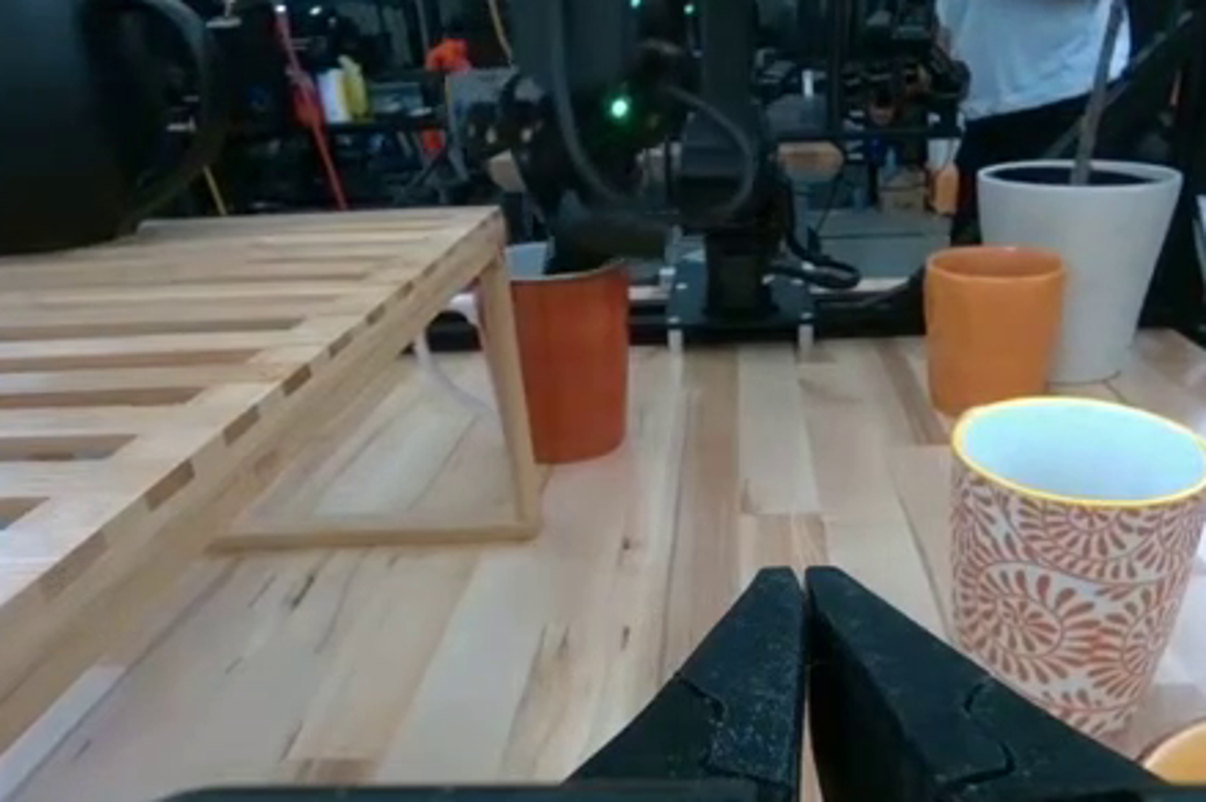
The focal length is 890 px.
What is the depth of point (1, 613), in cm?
12.9
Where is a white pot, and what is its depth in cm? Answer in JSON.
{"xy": [1102, 223], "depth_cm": 62.4}
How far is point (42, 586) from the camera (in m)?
0.136
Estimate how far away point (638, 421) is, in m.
0.650
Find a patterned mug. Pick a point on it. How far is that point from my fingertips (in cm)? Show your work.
Where the fingertips would meet: at (799, 608), depth ≈ 11.0 cm
Patterned mug: at (1083, 476), depth ≈ 35.0 cm
Ahead = object depth - fingertip depth = 35.0 - 11.0 = 24.0 cm
Right of the fingertips ≈ 13.5 cm
Down from the fingertips ≈ -1.0 cm
Straight-line distance = sqrt(ahead^2 + right^2 + down^2) = sqrt(24.0^2 + 13.5^2 + (-1.0)^2) = 27.6 cm
